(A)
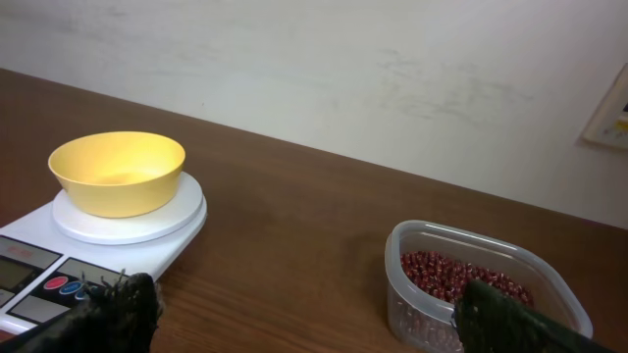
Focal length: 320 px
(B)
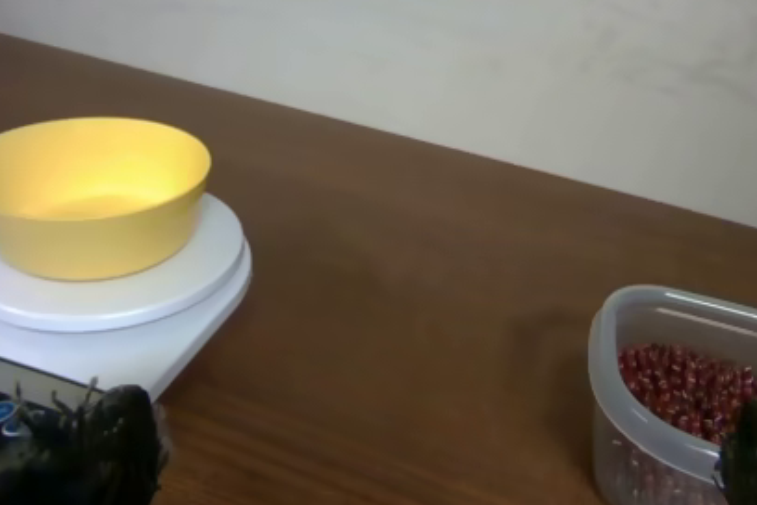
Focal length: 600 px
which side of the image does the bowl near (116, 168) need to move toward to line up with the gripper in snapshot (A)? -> right
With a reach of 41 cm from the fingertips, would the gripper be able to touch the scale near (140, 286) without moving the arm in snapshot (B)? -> Yes
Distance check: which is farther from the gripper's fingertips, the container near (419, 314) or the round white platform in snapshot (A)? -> round white platform
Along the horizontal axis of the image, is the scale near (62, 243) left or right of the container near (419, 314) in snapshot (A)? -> left
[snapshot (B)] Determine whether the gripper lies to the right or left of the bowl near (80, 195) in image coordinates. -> right
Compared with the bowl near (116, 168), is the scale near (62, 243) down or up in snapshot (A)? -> down
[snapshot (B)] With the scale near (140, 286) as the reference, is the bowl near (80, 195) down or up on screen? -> up
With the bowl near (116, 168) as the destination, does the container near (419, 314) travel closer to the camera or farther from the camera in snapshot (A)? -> farther
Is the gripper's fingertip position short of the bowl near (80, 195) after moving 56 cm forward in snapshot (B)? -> No
